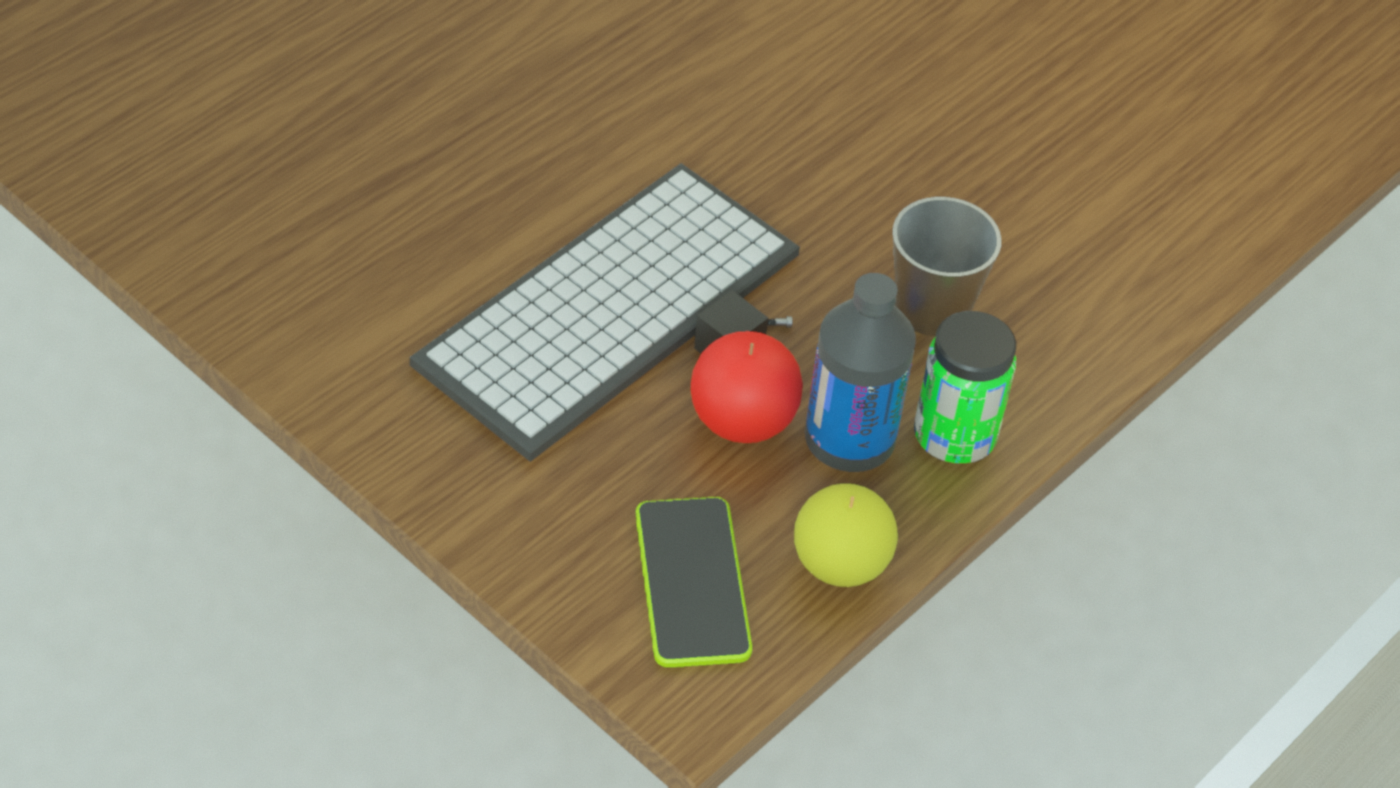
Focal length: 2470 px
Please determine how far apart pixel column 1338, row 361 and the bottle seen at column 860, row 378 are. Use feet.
4 ft
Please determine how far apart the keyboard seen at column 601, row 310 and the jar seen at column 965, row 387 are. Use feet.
1 ft
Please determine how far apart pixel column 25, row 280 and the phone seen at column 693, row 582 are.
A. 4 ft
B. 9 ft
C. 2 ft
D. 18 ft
A
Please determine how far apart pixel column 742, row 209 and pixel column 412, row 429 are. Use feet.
1 ft
